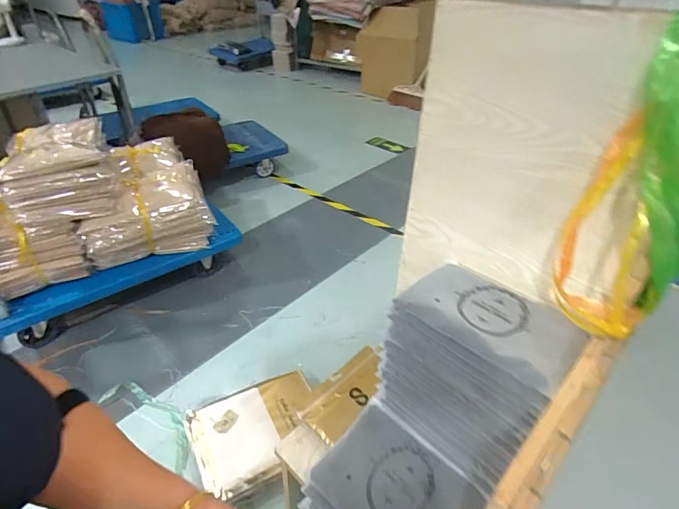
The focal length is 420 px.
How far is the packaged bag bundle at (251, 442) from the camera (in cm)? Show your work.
Edges: (188, 442), (311, 389)
True size ≈ 35.0 cm
Size in pixels = √((311 − 188)² + (442 − 389)²) = 134 px
Depth = focal length × true size ÷ size in pixels = 420 × 35.0 ÷ 134 = 109.7 cm
